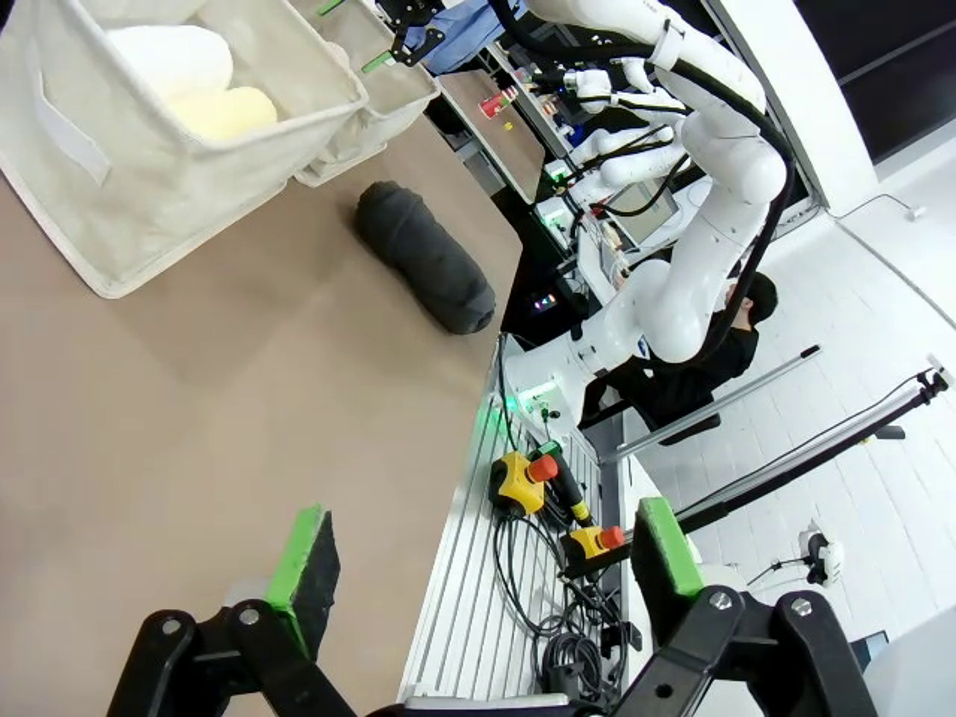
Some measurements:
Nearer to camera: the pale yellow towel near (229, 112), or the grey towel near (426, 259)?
the pale yellow towel

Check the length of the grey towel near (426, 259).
21.6 centimeters

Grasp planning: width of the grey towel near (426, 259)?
7.5 centimeters

